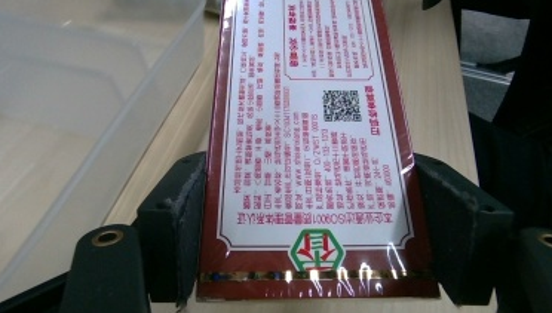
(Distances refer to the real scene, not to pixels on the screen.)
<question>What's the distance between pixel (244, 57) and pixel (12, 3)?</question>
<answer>230 mm.</answer>
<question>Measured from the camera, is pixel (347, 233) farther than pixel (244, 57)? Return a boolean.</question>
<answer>False</answer>
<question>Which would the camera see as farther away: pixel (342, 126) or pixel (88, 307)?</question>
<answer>Pixel (342, 126).</answer>
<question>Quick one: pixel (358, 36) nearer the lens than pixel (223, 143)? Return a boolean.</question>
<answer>False</answer>
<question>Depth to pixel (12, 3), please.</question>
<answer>231 mm.</answer>
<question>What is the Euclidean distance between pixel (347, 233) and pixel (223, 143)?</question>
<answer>42 mm.</answer>
